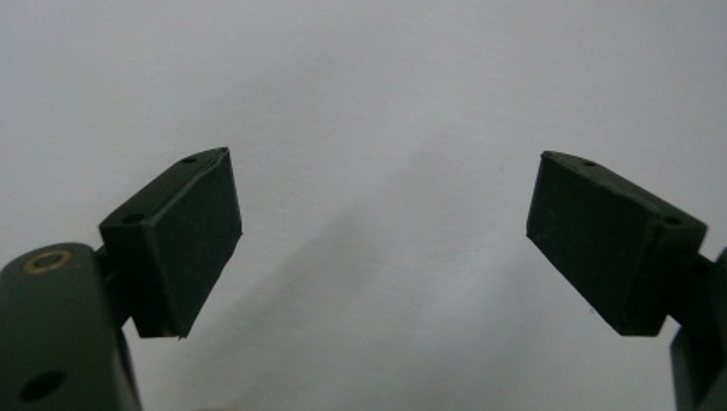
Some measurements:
<question>Report the depth value at the point at [419, 91].</question>
<answer>17.3 cm, roughly.</answer>
<question>Camera-to-point at [474, 21] range?</question>
<answer>About 18.8 cm from the camera.</answer>
<question>The point at [33, 244] closer than 30 cm to the lens?</question>
<answer>Yep.</answer>
